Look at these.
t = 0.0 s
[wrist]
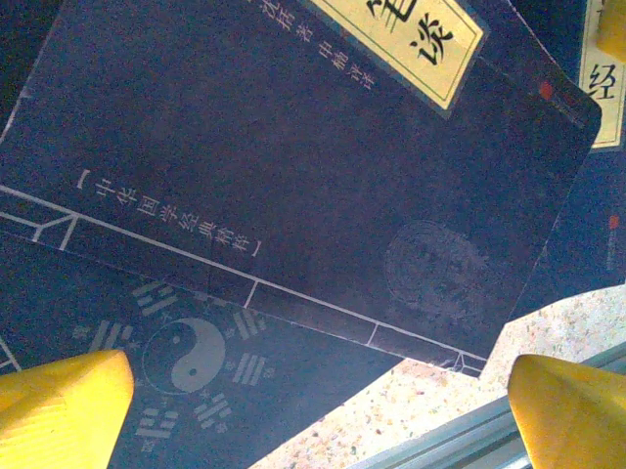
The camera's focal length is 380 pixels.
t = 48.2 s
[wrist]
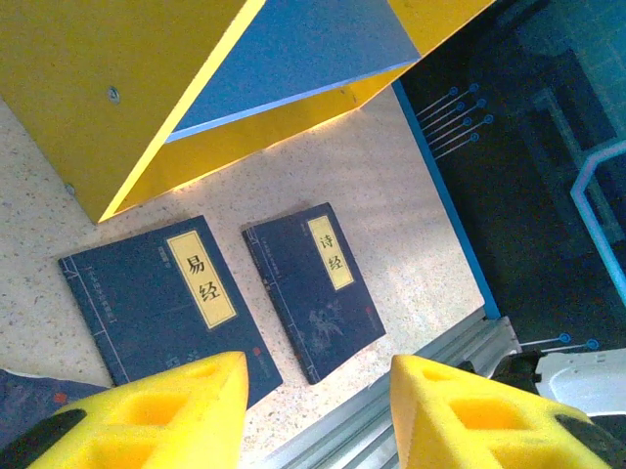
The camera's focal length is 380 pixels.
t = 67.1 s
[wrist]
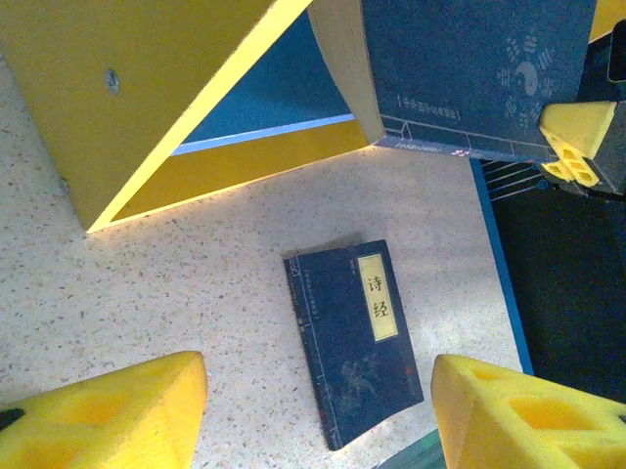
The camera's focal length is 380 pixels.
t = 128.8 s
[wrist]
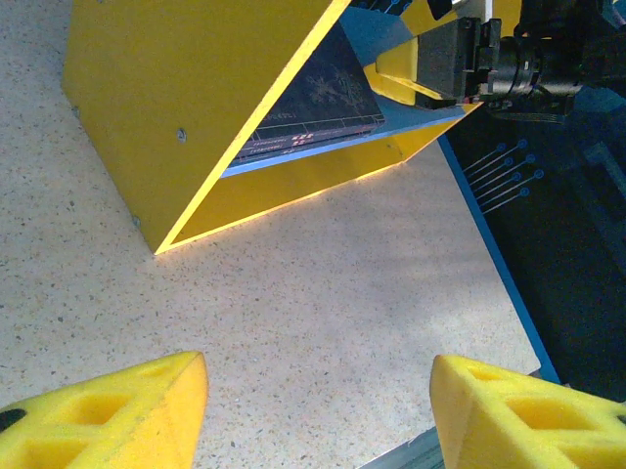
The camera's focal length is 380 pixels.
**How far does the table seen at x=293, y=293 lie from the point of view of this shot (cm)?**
43.7 centimeters, roughly.

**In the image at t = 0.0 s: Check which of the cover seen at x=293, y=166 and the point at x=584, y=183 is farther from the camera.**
the point at x=584, y=183

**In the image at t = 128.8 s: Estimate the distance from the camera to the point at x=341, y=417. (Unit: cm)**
40.2 centimeters.

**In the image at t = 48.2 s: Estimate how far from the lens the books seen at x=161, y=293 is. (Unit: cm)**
It's 33.2 centimeters away.

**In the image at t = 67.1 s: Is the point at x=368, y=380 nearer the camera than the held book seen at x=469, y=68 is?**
no

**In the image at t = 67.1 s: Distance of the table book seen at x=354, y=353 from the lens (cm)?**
Around 38.7 centimeters.

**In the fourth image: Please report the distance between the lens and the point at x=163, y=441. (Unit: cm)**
Close to 6.9 centimeters.

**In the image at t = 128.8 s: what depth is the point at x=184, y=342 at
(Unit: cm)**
Approximately 34.3 centimeters.

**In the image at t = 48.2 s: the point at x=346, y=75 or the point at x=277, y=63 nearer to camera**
That would be the point at x=277, y=63.

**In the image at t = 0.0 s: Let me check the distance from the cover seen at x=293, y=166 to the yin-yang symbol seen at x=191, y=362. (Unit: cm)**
Roughly 6.6 centimeters in a straight line.

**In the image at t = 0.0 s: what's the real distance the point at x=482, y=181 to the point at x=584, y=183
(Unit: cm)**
Around 7.6 centimeters.

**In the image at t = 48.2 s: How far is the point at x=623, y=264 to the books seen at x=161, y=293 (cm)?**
Approximately 72.6 centimeters.

